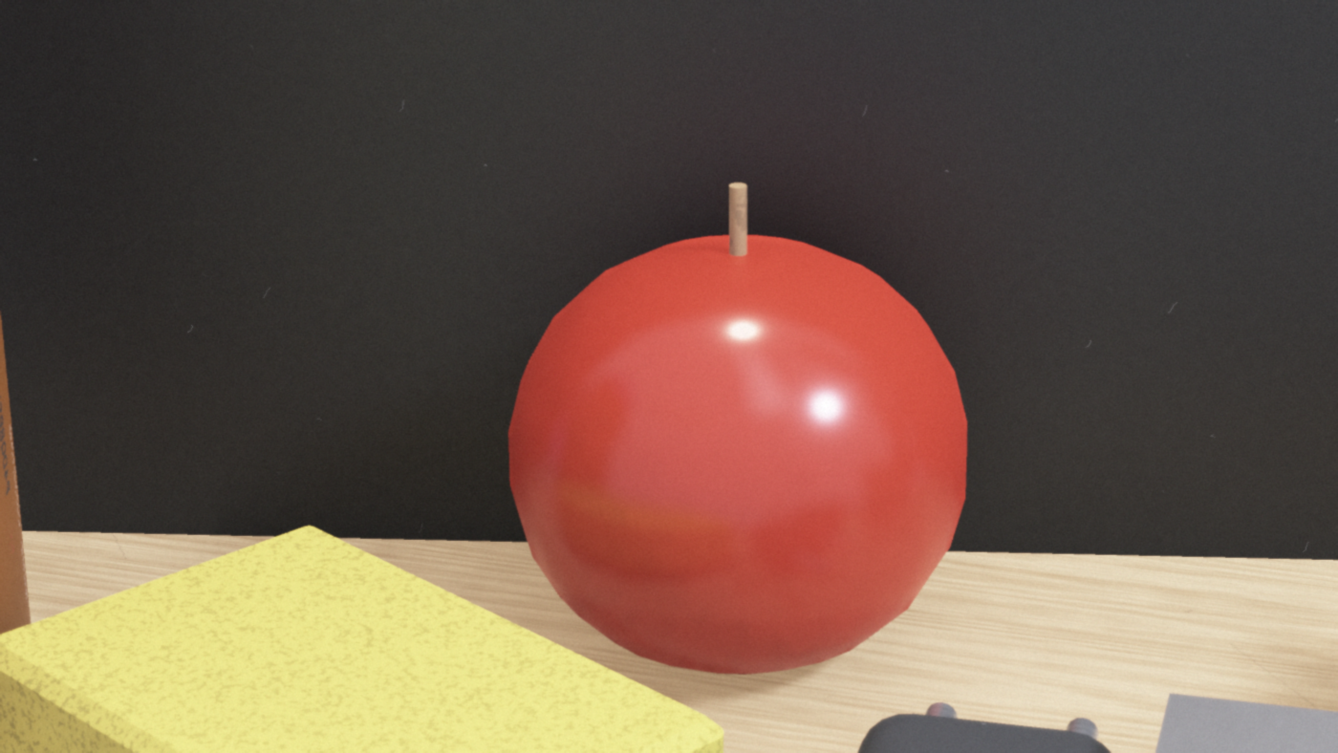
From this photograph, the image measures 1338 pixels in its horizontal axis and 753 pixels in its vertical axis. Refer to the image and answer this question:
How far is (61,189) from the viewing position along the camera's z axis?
0.457 metres

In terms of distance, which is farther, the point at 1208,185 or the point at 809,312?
the point at 1208,185

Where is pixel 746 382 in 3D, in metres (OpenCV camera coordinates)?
(0.011, 0.001, 0.395)

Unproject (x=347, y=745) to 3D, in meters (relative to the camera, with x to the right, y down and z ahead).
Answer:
(-0.039, 0.045, 0.352)

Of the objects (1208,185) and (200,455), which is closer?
(1208,185)

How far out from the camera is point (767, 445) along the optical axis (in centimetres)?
39.3

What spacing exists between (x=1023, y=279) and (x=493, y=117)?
8.6 cm

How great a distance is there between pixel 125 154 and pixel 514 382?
71 millimetres

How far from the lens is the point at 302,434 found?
1.539ft

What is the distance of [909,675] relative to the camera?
0.427 meters

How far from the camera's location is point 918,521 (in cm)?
40.6

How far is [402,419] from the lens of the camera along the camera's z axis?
46.7cm

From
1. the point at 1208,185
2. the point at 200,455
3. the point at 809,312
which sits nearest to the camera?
the point at 809,312

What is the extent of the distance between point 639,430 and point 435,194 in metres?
0.074

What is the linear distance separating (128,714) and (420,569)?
10.7 centimetres

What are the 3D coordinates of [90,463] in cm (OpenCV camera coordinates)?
(-9.5, 1.4, 47.4)

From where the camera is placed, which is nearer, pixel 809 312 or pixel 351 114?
pixel 809 312

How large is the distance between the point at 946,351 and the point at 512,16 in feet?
0.281

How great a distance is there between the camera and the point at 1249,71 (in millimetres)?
436

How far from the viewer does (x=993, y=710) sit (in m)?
0.417

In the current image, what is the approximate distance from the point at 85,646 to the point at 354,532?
0.100m

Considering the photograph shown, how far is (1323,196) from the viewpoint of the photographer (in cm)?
44.2

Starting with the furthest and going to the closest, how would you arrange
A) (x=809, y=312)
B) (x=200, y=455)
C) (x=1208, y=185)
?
(x=200, y=455)
(x=1208, y=185)
(x=809, y=312)
